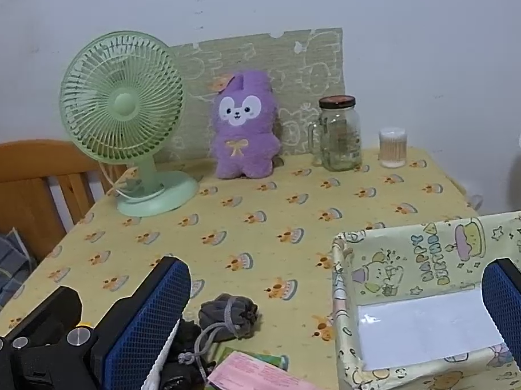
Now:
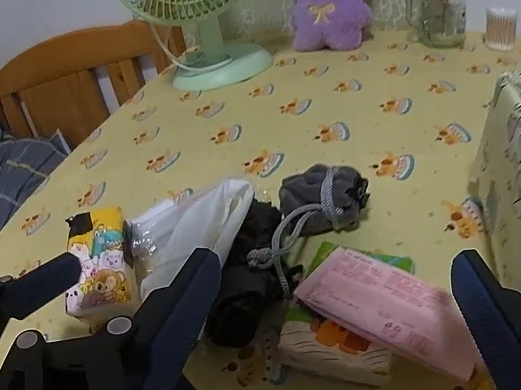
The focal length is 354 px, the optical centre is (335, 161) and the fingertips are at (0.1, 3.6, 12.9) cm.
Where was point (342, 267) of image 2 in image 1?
[235, 363]
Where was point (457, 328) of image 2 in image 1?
out of view
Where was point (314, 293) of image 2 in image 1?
[219, 378]
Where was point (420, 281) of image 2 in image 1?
[281, 371]
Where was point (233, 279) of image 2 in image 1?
[170, 370]
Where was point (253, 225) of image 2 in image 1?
[181, 337]
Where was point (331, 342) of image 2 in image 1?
out of view
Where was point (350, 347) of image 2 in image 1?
out of view
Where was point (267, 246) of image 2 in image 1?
[190, 351]
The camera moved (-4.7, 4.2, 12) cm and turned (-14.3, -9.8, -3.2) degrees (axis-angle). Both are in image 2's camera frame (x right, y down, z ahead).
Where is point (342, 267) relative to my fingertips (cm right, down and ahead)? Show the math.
In image 1: (235, 363)
Lens distortion: too large to triangulate
Depth by eye: about 17.7 cm
Right of the camera: about 0.4 cm
Down from the camera: about 5.5 cm
From the fingertips = (right, down, depth) - fingertips = (0.4, 5.5, 17.7) - (0.1, 3.6, 12.9) = (0.3, 1.9, 4.8) cm
Between the fingers? no
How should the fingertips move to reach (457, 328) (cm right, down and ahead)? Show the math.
In image 1: out of view, so can't triangulate
Depth by eye: about 14.1 cm
Right of the camera: about 5.6 cm
Down from the camera: about 7.6 cm
From the fingertips = (right, down, depth) - fingertips = (5.6, 7.6, 14.1) - (0.1, 3.6, 12.9) = (5.5, 4.0, 1.2) cm
Between the fingers? no
